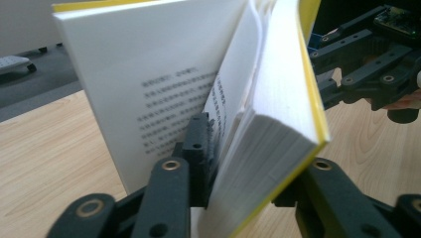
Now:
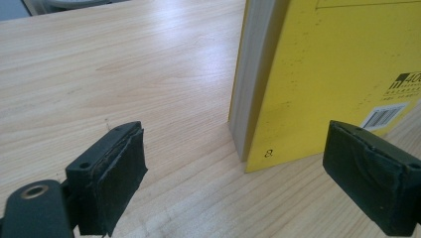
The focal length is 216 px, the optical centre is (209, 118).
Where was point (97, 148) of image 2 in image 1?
on the gripper
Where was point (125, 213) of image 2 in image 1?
out of view
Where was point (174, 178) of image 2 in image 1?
out of view
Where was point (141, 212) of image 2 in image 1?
out of view
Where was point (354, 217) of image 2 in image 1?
out of view
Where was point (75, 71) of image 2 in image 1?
out of view
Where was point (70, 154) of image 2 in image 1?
out of view
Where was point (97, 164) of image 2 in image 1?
on the gripper
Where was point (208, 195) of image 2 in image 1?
out of view
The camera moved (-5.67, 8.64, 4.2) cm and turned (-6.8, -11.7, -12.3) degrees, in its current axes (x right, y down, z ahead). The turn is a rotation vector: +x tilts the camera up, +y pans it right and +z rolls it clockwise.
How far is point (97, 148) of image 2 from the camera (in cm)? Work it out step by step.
Same point in image 1: it moves with the camera, so can't triangulate
Depth ≈ 7.0 cm
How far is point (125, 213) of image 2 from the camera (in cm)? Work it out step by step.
Same point in image 1: out of view, so can't triangulate
Depth ≈ 14.3 cm
